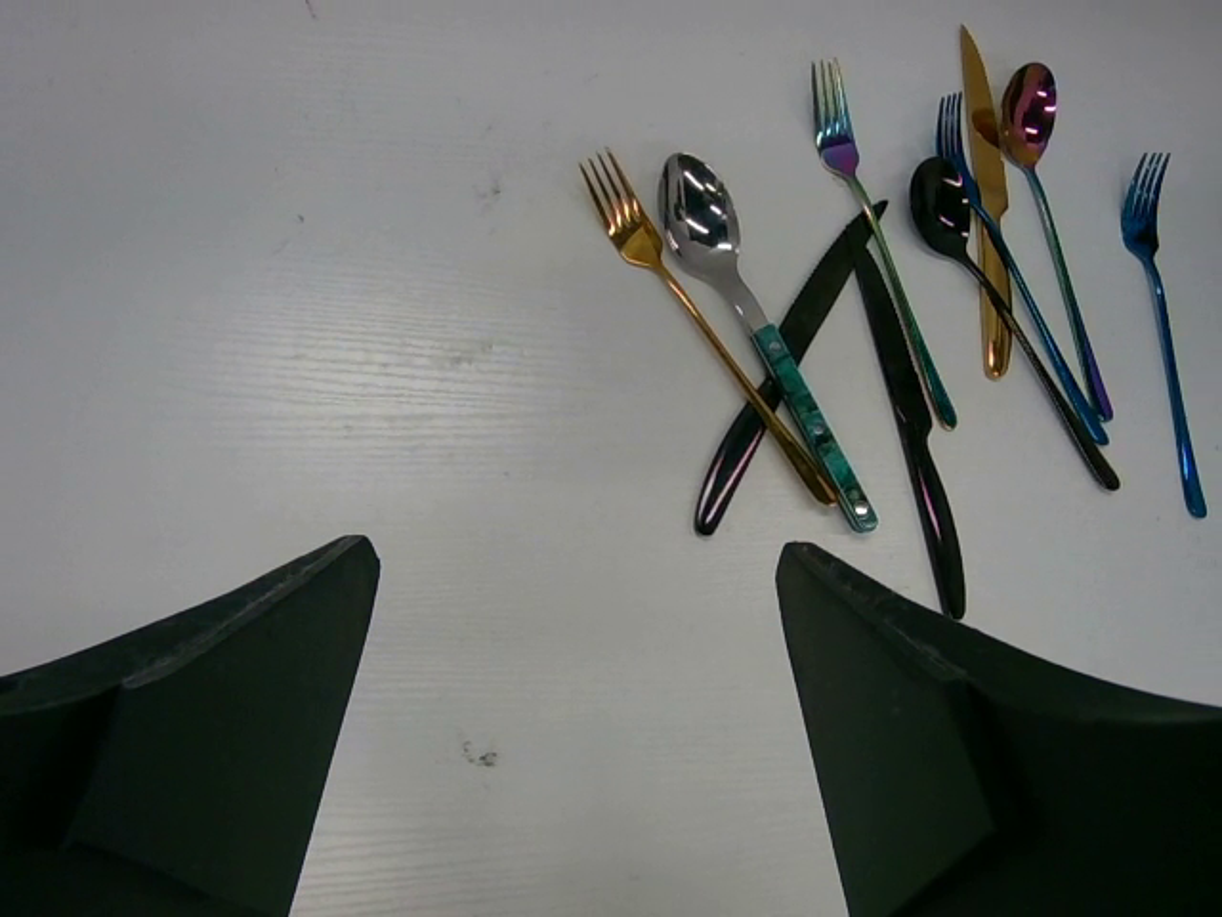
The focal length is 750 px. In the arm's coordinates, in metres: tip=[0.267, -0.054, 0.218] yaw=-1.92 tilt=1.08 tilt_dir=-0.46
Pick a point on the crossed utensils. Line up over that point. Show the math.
Crossed utensils: pixel (913, 411)
Going straight down, the gripper lands at: (506, 588)
Gap right in the image: about 0.210 m
Gap up in the image: about 0.095 m
Image right, in the arm's axes = (cos(yaw), sin(yaw)) = (cos(-1.92), sin(-1.92)) = (-0.342, -0.940)
Image up, in the arm's axes = (-sin(yaw), cos(yaw)) = (0.940, -0.342)
Move = gap right * image right + gap up * image up = 0.210 * (-0.342, -0.940) + 0.095 * (0.940, -0.342) = (0.017, -0.230) m
New position = tip + move = (0.267, -0.054) + (0.017, -0.230) = (0.284, -0.284) m
Distance to move = sqrt(0.017^2 + (-0.230)^2) = 0.231 m
Lined up already (within 0.02 m)? 0.231 >= 0.02, so no
